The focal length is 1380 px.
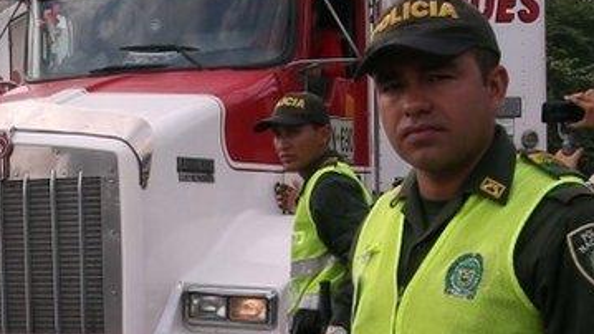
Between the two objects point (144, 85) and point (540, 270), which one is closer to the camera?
point (540, 270)

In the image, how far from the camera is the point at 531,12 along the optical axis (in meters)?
9.97

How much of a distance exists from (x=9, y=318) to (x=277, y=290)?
1329 millimetres

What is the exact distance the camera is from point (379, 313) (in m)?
2.49

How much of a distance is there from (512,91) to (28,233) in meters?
4.34

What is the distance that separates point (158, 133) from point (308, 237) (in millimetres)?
1294

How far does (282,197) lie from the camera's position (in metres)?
7.12

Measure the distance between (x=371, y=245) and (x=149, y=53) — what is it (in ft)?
16.8

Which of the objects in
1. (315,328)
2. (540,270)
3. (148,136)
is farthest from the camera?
(148,136)

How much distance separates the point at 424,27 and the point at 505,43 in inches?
296

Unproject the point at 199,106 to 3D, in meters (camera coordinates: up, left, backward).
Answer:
(0.30, 0.48, -6.84)

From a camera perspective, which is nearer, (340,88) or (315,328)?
(315,328)

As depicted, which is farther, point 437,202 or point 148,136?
point 148,136

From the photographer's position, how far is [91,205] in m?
6.34

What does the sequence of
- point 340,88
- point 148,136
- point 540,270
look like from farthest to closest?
point 340,88 → point 148,136 → point 540,270

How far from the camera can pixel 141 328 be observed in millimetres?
6204

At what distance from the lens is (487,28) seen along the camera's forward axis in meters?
2.55

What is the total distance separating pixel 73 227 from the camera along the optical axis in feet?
20.9

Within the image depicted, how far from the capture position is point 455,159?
2.49 m

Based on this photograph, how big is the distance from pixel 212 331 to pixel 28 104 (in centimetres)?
146

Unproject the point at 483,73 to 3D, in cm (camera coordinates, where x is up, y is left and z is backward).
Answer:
(17, -34, -254)

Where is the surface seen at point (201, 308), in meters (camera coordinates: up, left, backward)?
(-0.64, 0.44, -6.29)

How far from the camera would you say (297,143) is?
18.9 feet
